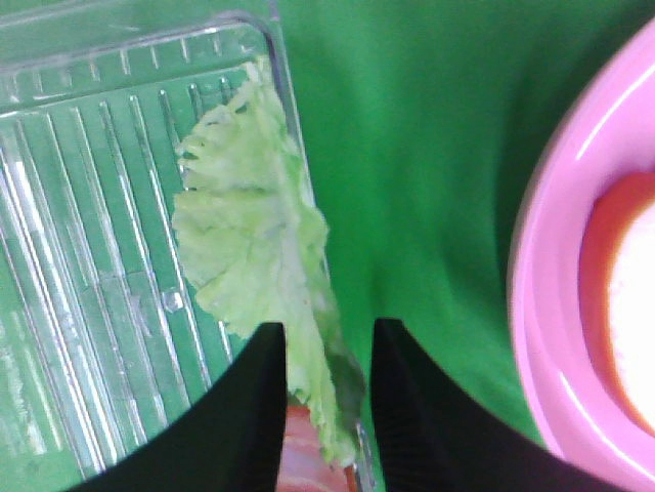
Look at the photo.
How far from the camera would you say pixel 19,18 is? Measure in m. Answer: 0.174 metres
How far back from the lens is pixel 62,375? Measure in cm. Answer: 20.4 centimetres
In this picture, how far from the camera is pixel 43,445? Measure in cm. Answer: 21.3 centimetres
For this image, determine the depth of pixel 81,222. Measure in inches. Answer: 7.5 inches
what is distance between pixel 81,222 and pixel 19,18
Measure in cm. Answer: 7.3 centimetres
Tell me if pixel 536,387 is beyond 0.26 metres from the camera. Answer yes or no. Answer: no
